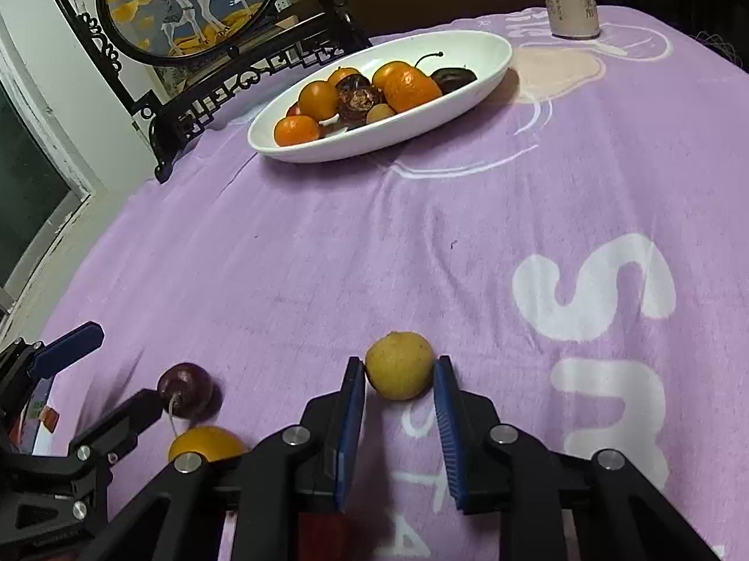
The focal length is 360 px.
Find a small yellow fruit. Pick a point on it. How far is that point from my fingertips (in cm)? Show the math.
Where the fingertips would meet: at (402, 376), depth ≈ 12.9 cm
Small yellow fruit: at (399, 360), depth ≈ 11.8 cm
Forward = object depth − fingertip depth = 11.8 − 12.9 = -1.1 cm
Right of the fingertips ≈ -0.1 cm
Down from the fingertips ≈ -0.9 cm
Straight-line distance = √(forward² + right² + down²) = √((-1.1)² + (-0.1)² + (-0.9)²) = 1.4 cm
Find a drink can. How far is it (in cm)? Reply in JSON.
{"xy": [570, 15], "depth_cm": 29.6}
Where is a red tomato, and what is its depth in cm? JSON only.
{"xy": [325, 536], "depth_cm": 8.5}
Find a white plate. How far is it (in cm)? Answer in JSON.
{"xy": [480, 52], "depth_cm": 29.3}
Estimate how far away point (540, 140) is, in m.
0.202
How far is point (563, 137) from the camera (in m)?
0.196
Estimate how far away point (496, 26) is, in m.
0.414
